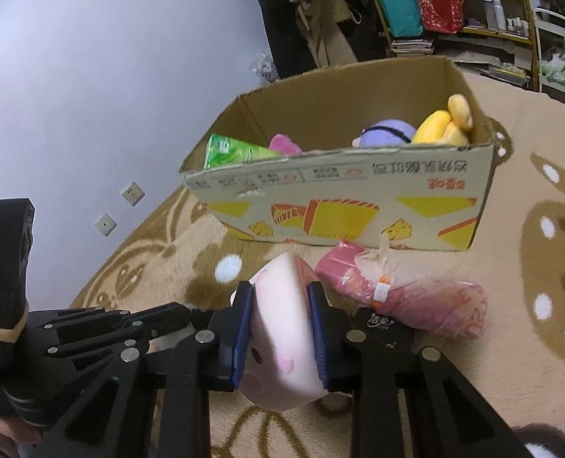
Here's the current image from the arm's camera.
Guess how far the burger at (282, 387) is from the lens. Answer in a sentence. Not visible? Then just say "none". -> none
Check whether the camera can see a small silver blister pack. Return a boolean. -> False
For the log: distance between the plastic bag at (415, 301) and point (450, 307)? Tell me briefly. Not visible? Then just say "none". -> Close to 0.024 metres.
